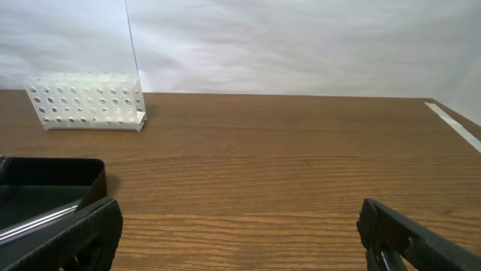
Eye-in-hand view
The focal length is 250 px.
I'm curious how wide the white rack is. 0.101 m, roughly.
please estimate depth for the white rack Somewhere near 0.434 m.
